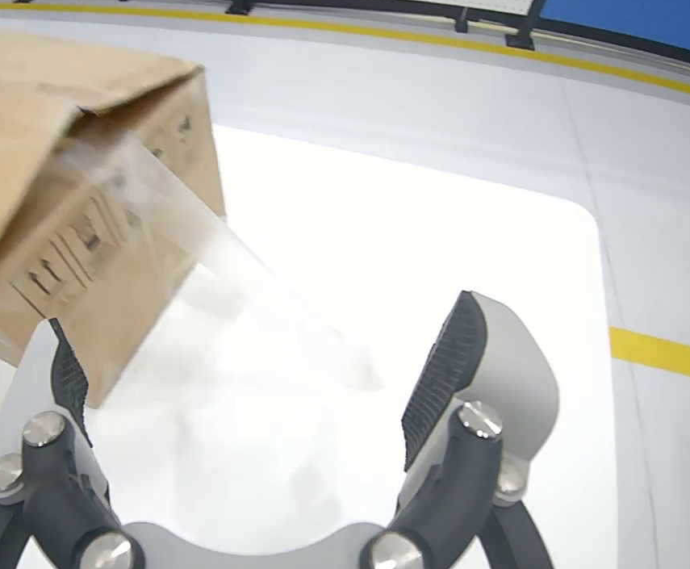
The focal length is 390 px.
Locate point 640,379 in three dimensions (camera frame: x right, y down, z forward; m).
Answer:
(0.704, 0.227, 1.038)

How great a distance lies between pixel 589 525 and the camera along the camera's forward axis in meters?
0.294

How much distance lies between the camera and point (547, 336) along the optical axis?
0.378 metres

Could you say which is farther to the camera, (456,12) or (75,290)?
(456,12)

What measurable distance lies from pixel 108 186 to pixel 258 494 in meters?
0.235

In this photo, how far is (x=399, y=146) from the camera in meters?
1.460

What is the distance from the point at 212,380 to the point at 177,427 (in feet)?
0.147

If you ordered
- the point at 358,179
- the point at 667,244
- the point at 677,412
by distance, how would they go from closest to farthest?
the point at 358,179 → the point at 677,412 → the point at 667,244

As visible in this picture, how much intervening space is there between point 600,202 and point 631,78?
0.963 meters

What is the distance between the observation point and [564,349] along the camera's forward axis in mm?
373

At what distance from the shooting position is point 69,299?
0.224m

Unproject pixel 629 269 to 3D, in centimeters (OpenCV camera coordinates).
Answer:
(82.2, -4.6, 125.1)

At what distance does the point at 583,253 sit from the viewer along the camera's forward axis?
1.438ft

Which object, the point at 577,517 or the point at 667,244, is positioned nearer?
the point at 577,517

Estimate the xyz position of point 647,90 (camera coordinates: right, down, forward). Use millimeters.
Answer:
(1353, -864, 1848)

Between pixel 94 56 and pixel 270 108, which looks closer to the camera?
pixel 94 56

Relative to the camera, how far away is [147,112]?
248 mm

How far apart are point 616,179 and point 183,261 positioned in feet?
5.291

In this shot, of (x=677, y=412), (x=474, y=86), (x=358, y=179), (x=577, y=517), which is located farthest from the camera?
(x=474, y=86)

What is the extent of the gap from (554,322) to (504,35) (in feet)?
7.136

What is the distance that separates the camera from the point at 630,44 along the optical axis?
2.005m

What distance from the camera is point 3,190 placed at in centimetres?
18.7

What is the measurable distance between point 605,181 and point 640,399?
809 millimetres
